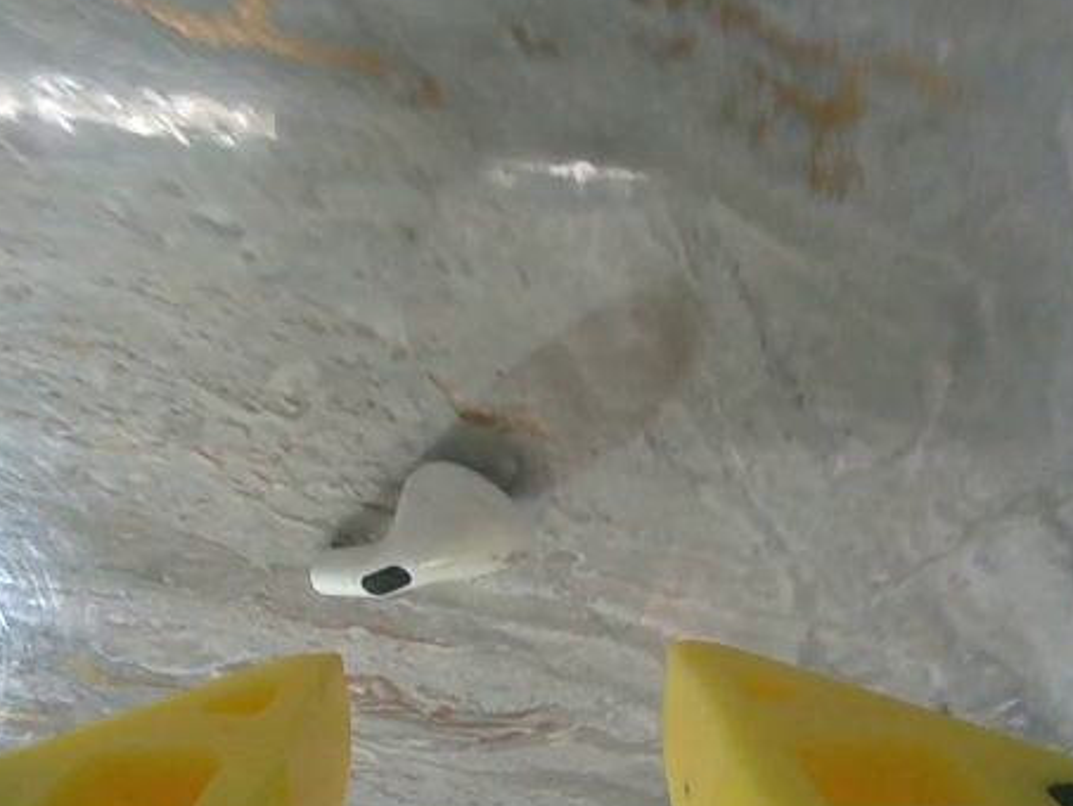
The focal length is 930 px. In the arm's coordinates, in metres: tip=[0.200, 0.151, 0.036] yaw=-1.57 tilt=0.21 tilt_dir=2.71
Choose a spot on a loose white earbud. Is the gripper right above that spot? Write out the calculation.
Loose white earbud: pixel (432, 532)
Going straight down, the gripper lands at: (520, 525)
Error right in the picture ~ -0.010 m
Error up in the picture ~ 0.001 m
Picture right, in the arm's axes = (cos(yaw), sin(yaw)) = (cos(-1.57), sin(-1.57)) = (0.001, -1.000)
Picture up, in the arm's axes = (-sin(yaw), cos(yaw)) = (1.000, 0.001)
Move = error right * picture right + error up * picture up = -0.010 * (0.001, -1.000) + 0.001 * (1.000, 0.001) = (0.001, 0.010) m
Target = tip + move = (0.200, 0.151) + (0.001, 0.010) = (0.201, 0.161) m
Length of the move = sqrt(0.001**2 + 0.010**2) = 0.010 m
Lined up (within 0.02 m)? 0.010 < 0.02, so yes
